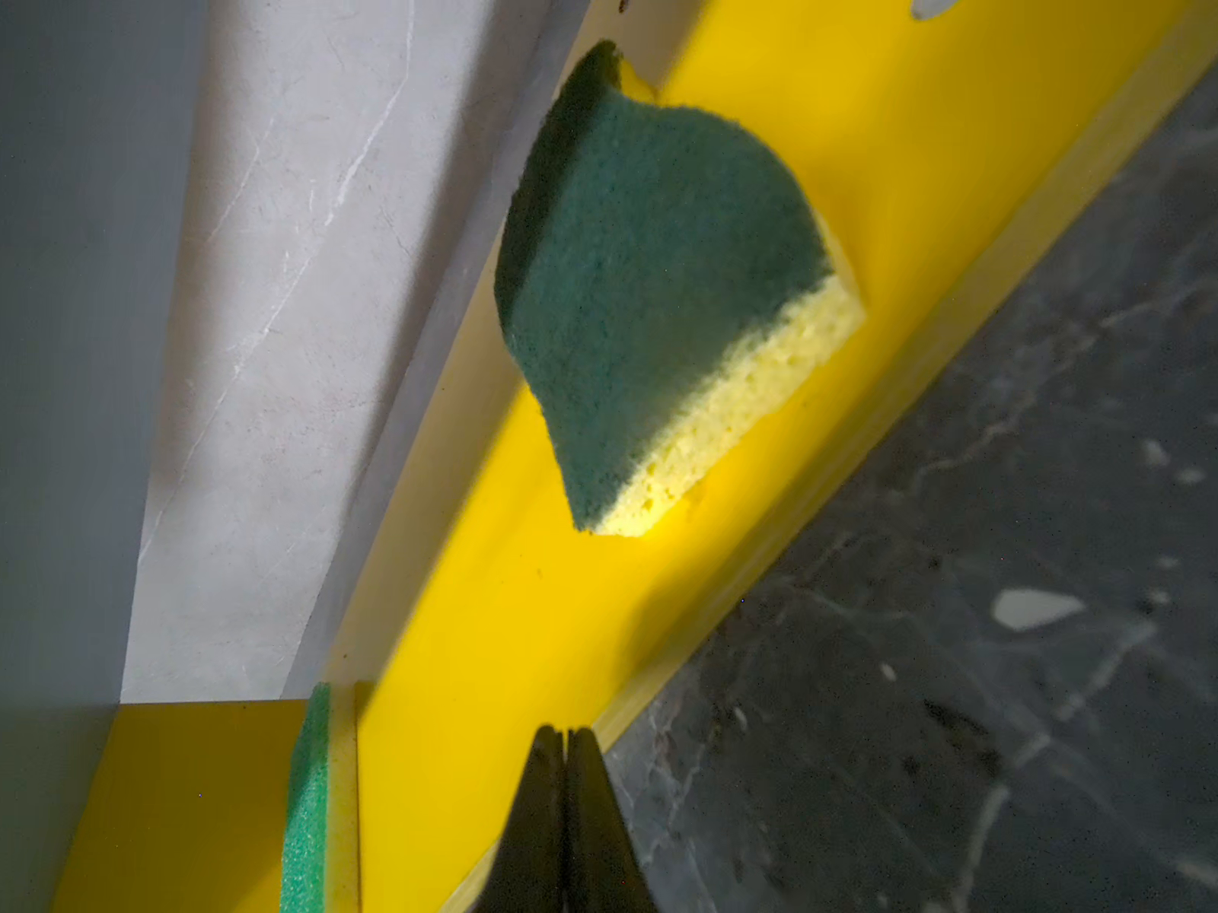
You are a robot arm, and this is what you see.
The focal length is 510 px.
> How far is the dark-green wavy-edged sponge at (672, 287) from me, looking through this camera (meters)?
The depth is 0.09 m.
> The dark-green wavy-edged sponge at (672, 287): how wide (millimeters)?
My estimate is 69 mm.
